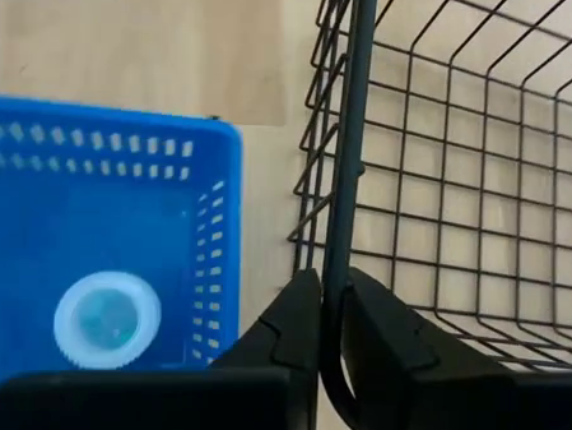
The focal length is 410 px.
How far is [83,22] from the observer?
0.682 feet

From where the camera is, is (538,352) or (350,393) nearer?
(350,393)

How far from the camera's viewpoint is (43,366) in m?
0.175

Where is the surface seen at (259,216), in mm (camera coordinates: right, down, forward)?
(-14, 1, 213)

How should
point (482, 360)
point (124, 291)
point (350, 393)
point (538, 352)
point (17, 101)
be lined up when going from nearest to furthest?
point (482, 360) < point (350, 393) < point (17, 101) < point (124, 291) < point (538, 352)

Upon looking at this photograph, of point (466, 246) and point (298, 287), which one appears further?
point (466, 246)

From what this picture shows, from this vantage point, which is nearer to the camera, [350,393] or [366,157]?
[350,393]

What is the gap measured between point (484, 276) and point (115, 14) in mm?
251

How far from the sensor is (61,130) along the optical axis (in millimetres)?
153

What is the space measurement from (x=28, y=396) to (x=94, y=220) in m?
0.171

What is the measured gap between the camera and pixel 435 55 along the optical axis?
10.28 inches

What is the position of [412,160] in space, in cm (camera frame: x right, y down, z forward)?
(7.4, -3.2, 24.2)

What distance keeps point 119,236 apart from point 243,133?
0.082 meters

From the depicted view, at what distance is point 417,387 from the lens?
0.054 m

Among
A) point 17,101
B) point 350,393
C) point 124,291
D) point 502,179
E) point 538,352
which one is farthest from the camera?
point 502,179

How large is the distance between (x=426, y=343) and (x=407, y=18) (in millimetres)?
250

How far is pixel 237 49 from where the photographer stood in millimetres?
227

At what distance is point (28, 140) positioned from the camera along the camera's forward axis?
0.520 feet

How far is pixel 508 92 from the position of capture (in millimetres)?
271

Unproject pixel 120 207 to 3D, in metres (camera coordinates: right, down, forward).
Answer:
(-0.079, -0.004, 0.195)

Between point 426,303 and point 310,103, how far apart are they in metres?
0.128

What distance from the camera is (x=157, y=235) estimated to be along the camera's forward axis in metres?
0.198

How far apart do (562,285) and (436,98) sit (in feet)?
0.456
